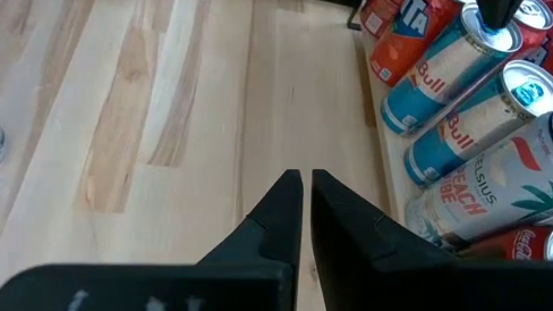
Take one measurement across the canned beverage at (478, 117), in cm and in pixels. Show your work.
Physical span ≈ 13.5 cm
Opposite edges: (404, 161), (550, 76)
Apparent span = sqrt((550 - 404)^2 + (161 - 76)^2) = 169 px
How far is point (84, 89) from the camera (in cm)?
36.9
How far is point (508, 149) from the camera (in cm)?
22.7
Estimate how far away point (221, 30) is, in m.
0.454
